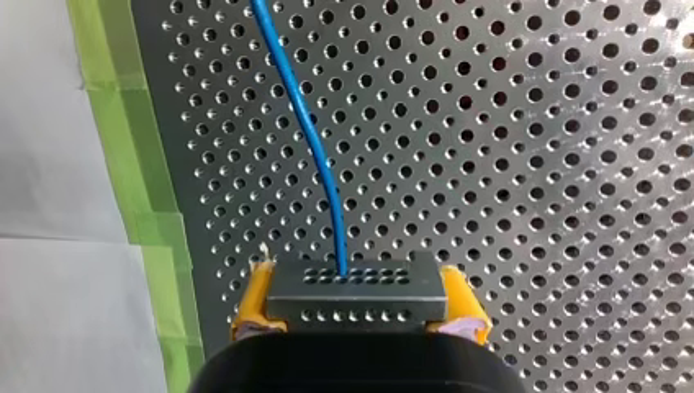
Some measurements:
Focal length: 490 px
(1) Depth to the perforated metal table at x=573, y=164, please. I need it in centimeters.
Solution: 30.2 cm
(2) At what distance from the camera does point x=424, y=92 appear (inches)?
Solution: 12.1 in
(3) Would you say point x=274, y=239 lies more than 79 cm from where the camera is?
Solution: Nope
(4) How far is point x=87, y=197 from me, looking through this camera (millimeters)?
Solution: 389 mm
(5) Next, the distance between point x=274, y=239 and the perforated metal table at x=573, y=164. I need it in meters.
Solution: 0.208 m
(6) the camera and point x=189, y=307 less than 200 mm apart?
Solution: Nope
